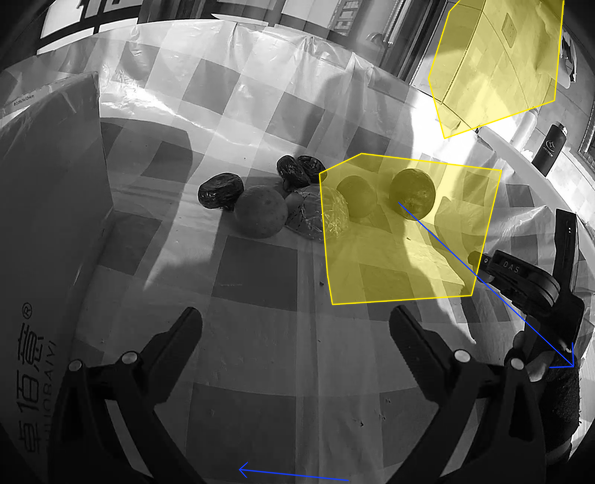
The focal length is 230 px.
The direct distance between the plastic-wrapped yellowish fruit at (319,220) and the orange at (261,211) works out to 5.0 centimetres.
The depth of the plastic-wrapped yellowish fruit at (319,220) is 18.4 centimetres.
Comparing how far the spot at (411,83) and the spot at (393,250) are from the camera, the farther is the spot at (411,83).
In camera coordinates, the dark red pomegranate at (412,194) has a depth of 24.7 centimetres.
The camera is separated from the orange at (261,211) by 16.2 centimetres.
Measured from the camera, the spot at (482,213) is 30.3 centimetres away.
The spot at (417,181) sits 24.5 centimetres from the camera.
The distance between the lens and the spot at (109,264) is 12.1 centimetres.
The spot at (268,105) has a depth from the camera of 22.5 centimetres.
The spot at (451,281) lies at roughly 22.4 centimetres from the camera.
